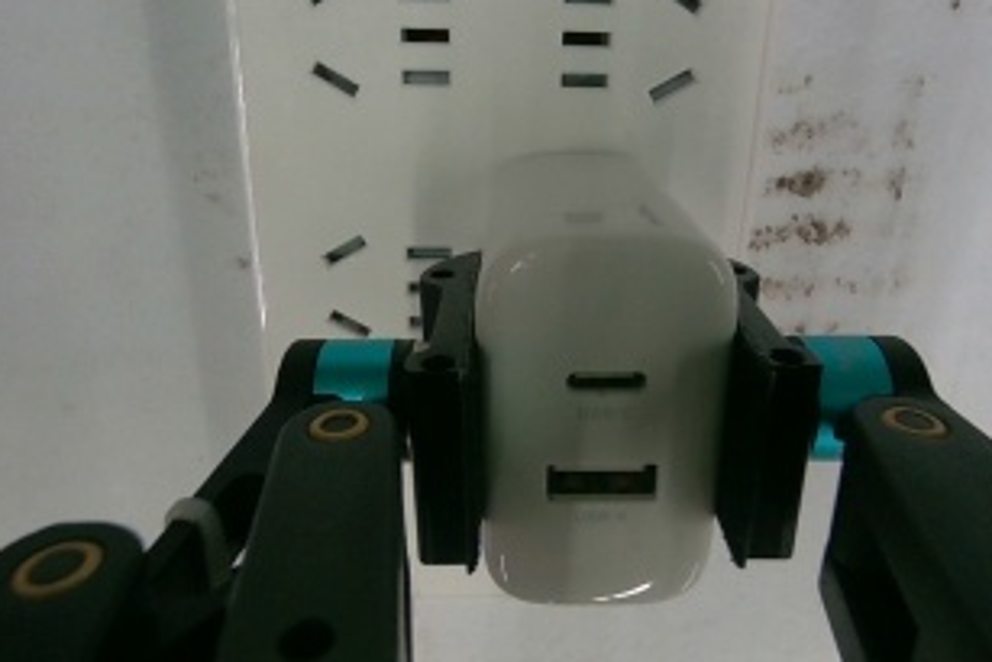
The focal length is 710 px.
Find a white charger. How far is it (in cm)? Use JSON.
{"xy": [609, 298], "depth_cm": 8.0}
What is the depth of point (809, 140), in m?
0.147
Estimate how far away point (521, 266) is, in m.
0.079
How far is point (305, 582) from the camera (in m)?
0.051
